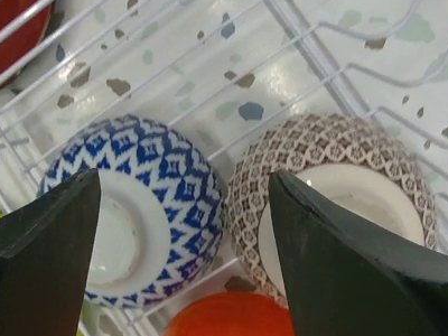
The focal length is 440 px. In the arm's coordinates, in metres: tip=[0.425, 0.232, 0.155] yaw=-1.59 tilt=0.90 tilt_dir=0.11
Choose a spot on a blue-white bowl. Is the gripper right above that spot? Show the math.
Blue-white bowl: at (166, 159)
Going straight down, the gripper lands at: (213, 158)
Gap right in the image: about -0.023 m
Gap up in the image: about 0.002 m
Image right, in the arm's axes = (cos(yaw), sin(yaw)) = (cos(-1.59), sin(-1.59)) = (-0.019, -1.000)
Image up, in the arm's axes = (-sin(yaw), cos(yaw)) = (1.000, -0.019)
Move = gap right * image right + gap up * image up = -0.023 * (-0.019, -1.000) + 0.002 * (1.000, -0.019) = (0.002, 0.023) m
Goal = tip + move = (0.425, 0.232) + (0.002, 0.023) = (0.427, 0.255) m
Length of the move = sqrt(0.002^2 + 0.023^2) = 0.023 m
Lined up (within 0.02 m)? 0.023 >= 0.02, so no
